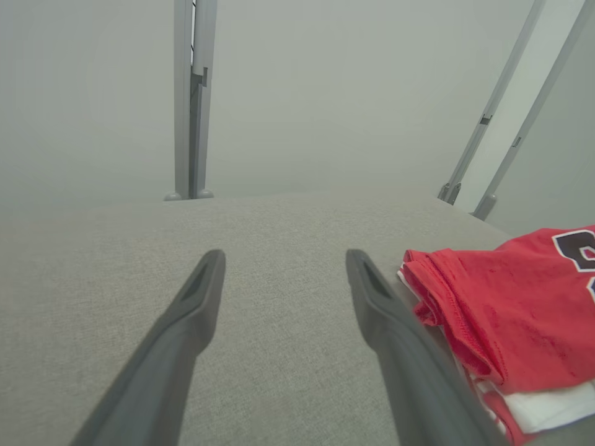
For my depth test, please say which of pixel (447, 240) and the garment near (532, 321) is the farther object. pixel (447, 240)
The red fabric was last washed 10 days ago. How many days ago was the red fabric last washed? It was last washed 10 days ago.
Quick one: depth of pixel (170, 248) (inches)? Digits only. 11.4
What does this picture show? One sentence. A gripper's view of a grey surface with folded red and white fabric off to the right and pale walls behind.
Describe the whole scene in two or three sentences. Two dark gripper fingers reach over a plain grey surface. Folded red fabric with white and black markings lies at the right, with white fabric showing under it. Pale walls and metal posts are in the background.
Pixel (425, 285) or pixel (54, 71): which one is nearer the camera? pixel (425, 285)
